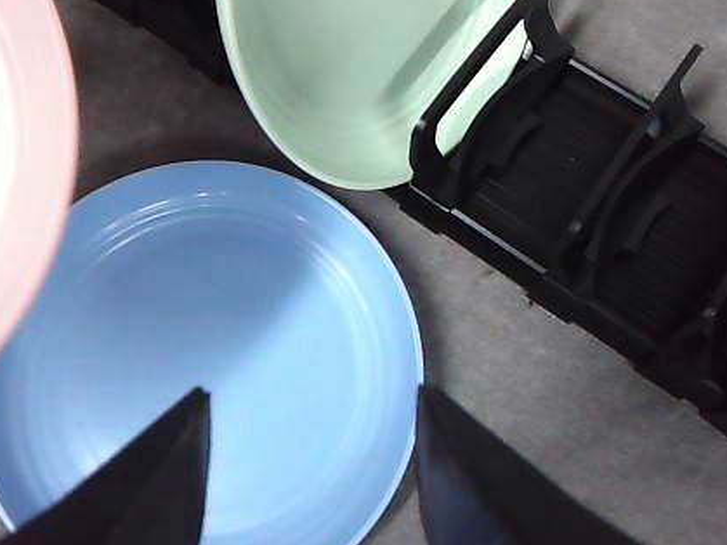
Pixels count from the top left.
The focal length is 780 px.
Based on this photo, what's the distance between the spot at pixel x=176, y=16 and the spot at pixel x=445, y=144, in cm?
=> about 14.9 cm
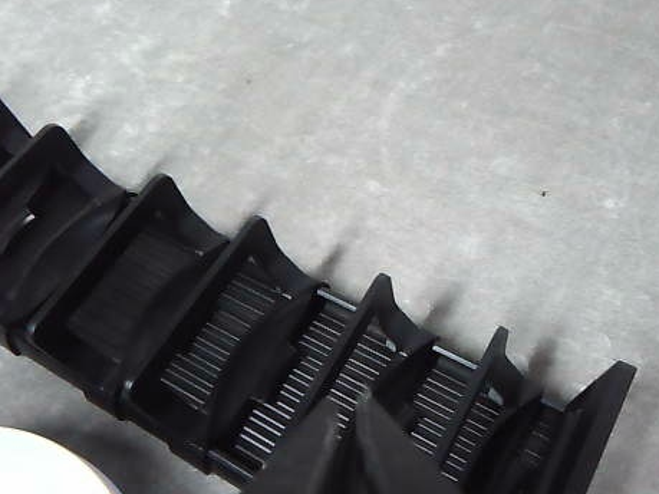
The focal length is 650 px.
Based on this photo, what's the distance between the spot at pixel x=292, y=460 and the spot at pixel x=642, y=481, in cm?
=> about 27.4 cm
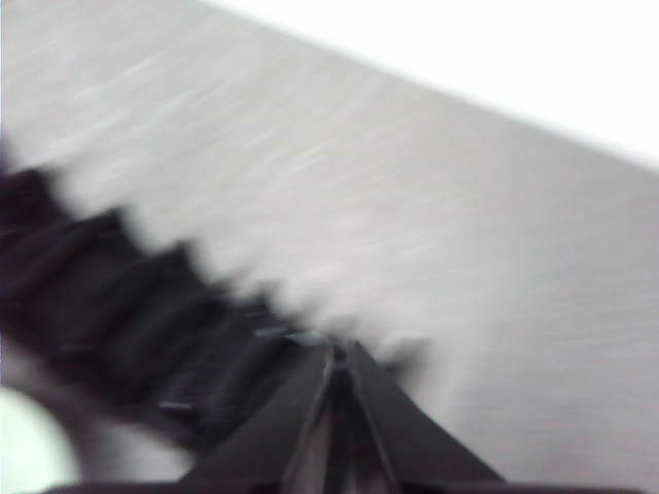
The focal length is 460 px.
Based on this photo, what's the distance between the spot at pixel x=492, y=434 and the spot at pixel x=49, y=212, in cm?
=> about 39.7 cm
